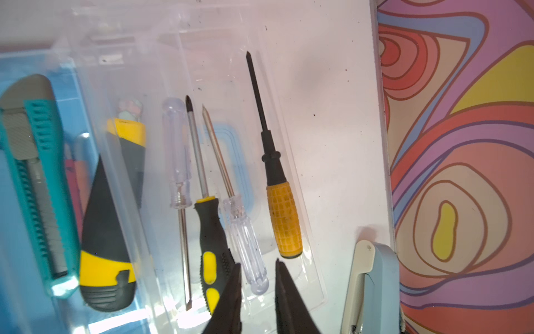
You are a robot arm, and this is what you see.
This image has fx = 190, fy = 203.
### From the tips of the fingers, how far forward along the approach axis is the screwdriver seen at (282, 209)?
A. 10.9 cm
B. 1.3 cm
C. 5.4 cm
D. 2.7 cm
C

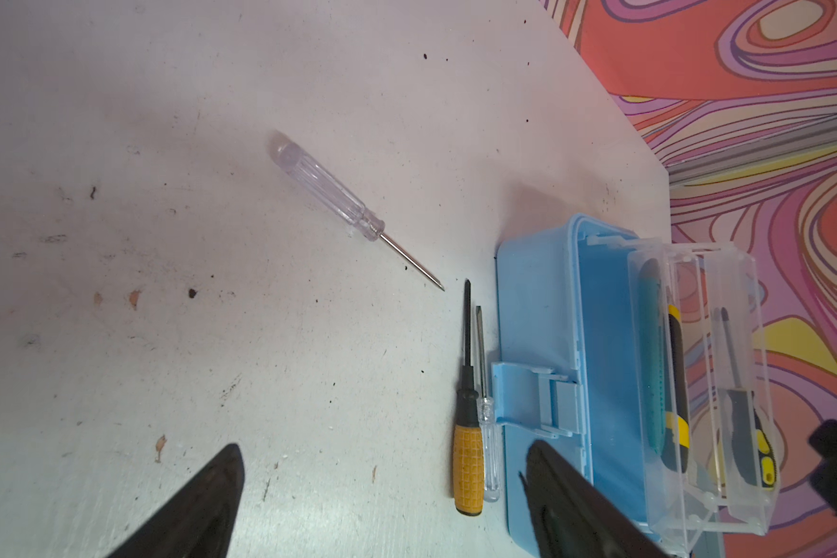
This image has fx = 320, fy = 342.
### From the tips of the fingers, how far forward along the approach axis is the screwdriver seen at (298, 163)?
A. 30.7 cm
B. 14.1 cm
B

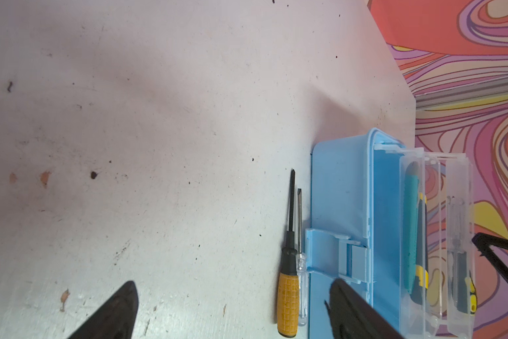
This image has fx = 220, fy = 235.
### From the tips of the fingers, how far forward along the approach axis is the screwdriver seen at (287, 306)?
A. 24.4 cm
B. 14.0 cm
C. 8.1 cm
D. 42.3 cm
C

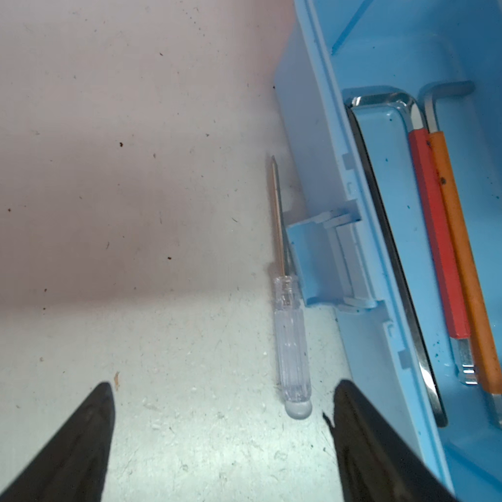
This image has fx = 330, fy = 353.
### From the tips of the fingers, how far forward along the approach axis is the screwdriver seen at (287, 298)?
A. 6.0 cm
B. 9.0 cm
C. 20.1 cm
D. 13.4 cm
B

